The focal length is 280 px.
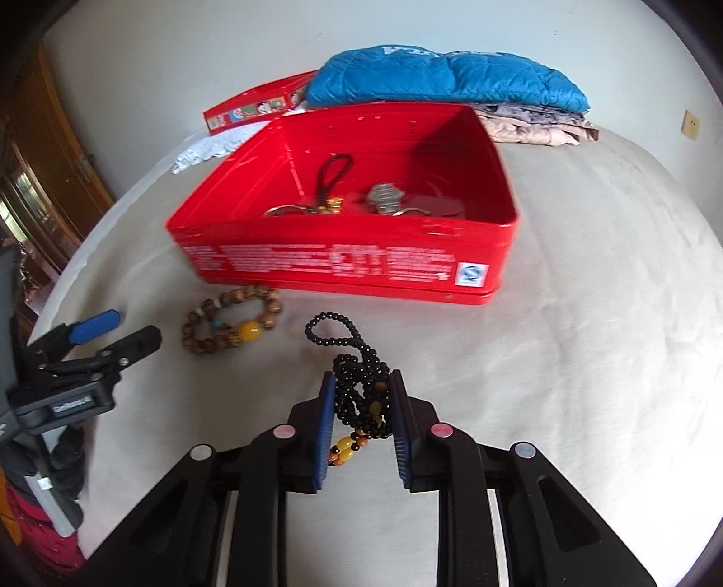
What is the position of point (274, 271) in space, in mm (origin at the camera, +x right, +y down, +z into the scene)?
(-61, -26, 188)

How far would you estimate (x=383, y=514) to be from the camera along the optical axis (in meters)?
0.113

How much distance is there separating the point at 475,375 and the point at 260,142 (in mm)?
329

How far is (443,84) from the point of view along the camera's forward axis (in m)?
0.300

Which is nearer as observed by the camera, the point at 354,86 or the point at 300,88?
the point at 354,86

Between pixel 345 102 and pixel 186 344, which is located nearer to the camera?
pixel 186 344

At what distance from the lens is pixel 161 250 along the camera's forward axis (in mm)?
276

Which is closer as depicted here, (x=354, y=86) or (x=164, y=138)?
(x=354, y=86)

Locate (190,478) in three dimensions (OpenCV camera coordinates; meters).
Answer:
(-0.045, 0.045, 0.053)

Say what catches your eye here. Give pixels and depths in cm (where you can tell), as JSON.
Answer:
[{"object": "red lid", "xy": [253, 106], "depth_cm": 42.1}, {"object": "red tin", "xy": [344, 262], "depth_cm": 16.7}, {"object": "wooden bead bracelet", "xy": [233, 319]}, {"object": "black bead necklace", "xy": [362, 389]}, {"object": "folded blue jacket", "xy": [443, 79], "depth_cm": 29.8}]

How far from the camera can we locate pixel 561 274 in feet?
0.574

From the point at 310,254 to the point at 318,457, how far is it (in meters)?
0.124

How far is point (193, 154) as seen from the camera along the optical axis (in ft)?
1.434

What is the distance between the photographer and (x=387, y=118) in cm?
27.5

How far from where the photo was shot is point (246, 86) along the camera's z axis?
0.566 metres

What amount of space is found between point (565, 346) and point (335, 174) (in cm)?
28.6

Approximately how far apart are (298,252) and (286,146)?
253 mm

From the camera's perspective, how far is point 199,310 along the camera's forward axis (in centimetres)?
19.7
